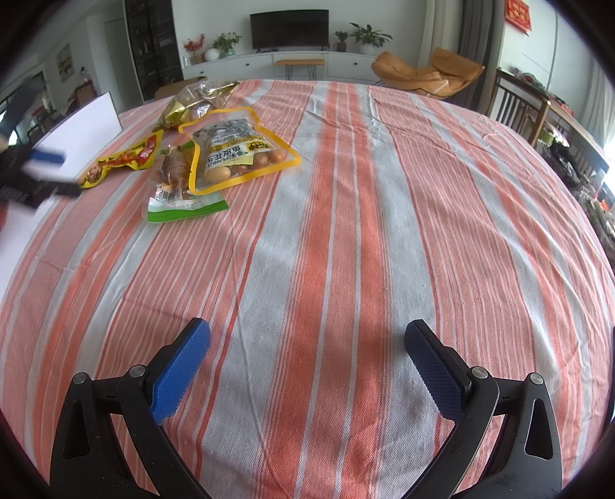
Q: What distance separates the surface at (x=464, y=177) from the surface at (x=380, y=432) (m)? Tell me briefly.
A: Just about 0.233 metres.
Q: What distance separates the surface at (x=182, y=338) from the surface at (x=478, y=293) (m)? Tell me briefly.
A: Just about 0.163 metres.
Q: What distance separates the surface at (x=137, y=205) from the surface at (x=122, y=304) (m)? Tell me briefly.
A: Just about 0.107 metres.
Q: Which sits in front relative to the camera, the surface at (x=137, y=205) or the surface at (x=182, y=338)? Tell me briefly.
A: Should be the surface at (x=182, y=338).
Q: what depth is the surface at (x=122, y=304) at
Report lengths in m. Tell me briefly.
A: The depth is 0.117 metres.
